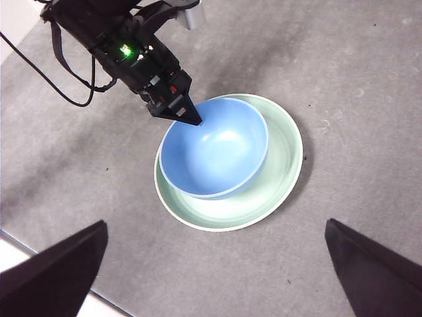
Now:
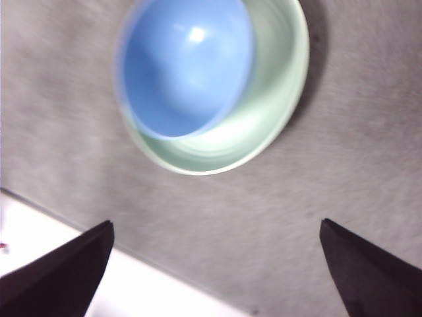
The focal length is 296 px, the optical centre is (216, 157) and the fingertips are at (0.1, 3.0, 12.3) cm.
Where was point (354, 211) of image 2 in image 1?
[323, 283]
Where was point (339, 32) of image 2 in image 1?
[321, 158]
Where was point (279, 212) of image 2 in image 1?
[264, 278]
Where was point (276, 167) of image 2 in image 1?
[266, 240]
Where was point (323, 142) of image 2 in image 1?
[304, 226]
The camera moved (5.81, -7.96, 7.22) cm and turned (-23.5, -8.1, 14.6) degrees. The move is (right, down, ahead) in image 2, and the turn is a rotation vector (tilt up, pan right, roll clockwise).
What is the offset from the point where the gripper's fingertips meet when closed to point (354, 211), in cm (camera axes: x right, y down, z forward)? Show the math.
Match in image 1: (323, 283)
Lens distortion: small
With the camera's turn undone = (323, 283) rotated by (23.5, 8.1, -14.6) degrees = (378, 124)
Shift in y = 124 - 211 = -87 px
Pixels from centre = 124 - 157 = -33 px
Depth = (focal length * move down - pixels from centre * move ahead) / shift = (296 * (-7.96) - (-33) * 7.22) / (-87) = (-2356.16 - (-238.26)) / (-87) = -2117.9 / (-87) = 24.3 cm
Right of the camera = (x - centre x) * depth / focal length = (354 - 216) * 24.3 / 296 = 11.3 cm
Down from the camera = (y - centre y) * depth / focal length = (211 - 157) * 24.3 / 296 = 4.4 cm
Offset = (right, down, depth) - fingertips = (11.3, 4.4, 24.3) - (0.1, 3.0, 12.3) = (11.2, 1.4, 12.0) cm
Is that point where the fingertips would close? no
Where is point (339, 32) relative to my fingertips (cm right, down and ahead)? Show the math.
Match in image 1: (321, 158)
Lens distortion: small
With the camera's turn undone = (321, 158) rotated by (23.5, 8.1, -14.6) degrees = (365, -13)
Shift in y = -13 - 32 = -45 px
Pixels from centre = -13 - 157 = -170 px
Depth = (focal length * move down - pixels from centre * move ahead) / shift = (296 * (-7.96) - (-170) * 7.22) / (-45) = (-2356.16 - (-1227.4)) / (-45) = -1128.76 / (-45) = 25.1 cm
Right of the camera: about 10.3 cm
Down from the camera: about -10.5 cm
Offset = (right, down, depth) - fingertips = (10.3, -10.5, 25.1) - (0.1, 3.0, 12.3) = (10.2, -13.5, 12.8) cm
Is that point where the fingertips would close? no
